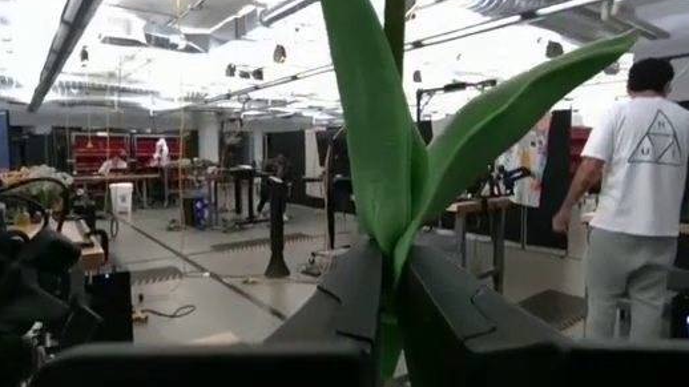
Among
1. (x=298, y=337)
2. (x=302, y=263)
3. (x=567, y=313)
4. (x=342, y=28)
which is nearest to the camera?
(x=298, y=337)

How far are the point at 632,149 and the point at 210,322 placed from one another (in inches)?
110.17

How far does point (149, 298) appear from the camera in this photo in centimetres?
349.5

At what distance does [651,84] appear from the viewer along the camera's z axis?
209.3cm

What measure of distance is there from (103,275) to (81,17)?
2.310m

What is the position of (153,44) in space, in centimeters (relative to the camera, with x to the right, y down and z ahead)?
(-229.5, -179.1, 507.2)

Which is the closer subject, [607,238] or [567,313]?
[607,238]

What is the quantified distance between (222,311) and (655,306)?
9.013ft

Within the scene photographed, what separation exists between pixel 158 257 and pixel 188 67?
235.3 centimetres

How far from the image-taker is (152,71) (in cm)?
516.4

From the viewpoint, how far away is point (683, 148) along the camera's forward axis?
208.6 cm

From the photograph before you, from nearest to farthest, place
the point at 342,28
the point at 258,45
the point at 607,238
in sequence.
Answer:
the point at 342,28, the point at 607,238, the point at 258,45

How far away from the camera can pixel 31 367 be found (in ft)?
1.954

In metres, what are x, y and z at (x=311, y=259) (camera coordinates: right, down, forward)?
(-0.339, 0.682, 4.480)

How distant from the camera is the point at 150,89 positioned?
5.202m

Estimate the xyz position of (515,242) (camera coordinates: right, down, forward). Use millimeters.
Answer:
(2001, 573, 5112)

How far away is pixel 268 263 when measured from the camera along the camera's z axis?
4229 mm

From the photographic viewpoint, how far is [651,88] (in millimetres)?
2098

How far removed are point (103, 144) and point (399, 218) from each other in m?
5.886

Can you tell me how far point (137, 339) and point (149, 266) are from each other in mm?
1639

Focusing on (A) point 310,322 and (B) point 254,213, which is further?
(B) point 254,213

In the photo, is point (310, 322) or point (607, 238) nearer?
point (310, 322)

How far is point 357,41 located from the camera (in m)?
0.091
